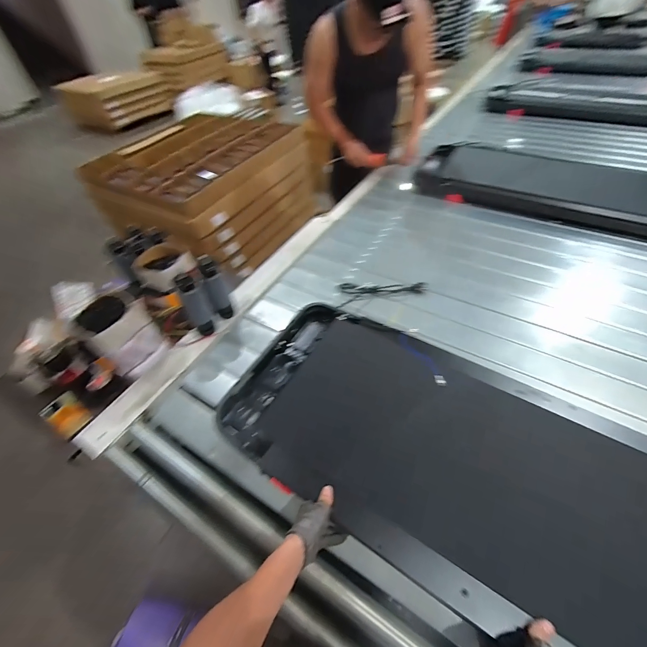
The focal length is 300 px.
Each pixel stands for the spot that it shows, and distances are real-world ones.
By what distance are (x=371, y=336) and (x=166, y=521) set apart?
1.22 meters

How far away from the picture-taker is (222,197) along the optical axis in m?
1.72

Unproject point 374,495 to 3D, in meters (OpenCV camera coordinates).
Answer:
(0.113, 0.377, 0.670)

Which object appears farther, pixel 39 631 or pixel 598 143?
pixel 598 143

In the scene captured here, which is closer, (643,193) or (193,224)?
(643,193)

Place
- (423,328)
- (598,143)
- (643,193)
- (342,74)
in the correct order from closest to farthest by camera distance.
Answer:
(423,328) < (643,193) < (342,74) < (598,143)

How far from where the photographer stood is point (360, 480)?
2.217ft

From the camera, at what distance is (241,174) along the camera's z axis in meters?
1.83

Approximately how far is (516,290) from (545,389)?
349mm

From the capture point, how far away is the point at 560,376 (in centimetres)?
87.5

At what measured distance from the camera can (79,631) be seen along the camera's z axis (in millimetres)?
1136

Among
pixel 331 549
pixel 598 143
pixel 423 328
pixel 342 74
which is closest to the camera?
pixel 331 549

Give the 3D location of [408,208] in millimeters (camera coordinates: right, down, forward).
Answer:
(376, -507, 1347)

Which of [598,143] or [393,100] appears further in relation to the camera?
[598,143]

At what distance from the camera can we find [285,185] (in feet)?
7.01

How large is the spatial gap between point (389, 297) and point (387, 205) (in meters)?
0.57

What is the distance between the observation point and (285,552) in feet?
1.57

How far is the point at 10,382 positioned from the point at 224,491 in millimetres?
686

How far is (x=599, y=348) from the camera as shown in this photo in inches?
32.53

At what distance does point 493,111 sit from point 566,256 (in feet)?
5.11

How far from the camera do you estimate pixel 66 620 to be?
1116 millimetres

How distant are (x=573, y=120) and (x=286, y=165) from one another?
6.125ft

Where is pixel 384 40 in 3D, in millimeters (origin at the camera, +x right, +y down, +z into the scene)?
(256, -1188, 1281)
